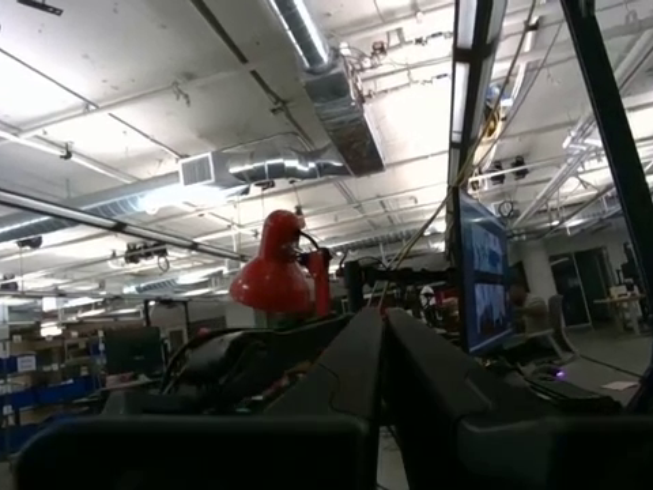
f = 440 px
the depth at the spot at <159, 70>, in m? Roughly is fine.
2.6 m
Give the 3D distance separating the spot at <83, 242> and the spot at <159, 70>. (Unit: m) Roughly is fine.
2.7 m
From where this photo was taken, how far away is the spot at <342, 200>, in m? Roughly is fine.
4.6 m
camera to the spot at <623, 330> longer than camera to the spot at <212, 91>? Answer yes or no.
yes
Along the camera's optical axis, how much farther is the spot at <83, 242> than the spot at <98, 142>, in m? Roughly is fine.
1.5 m
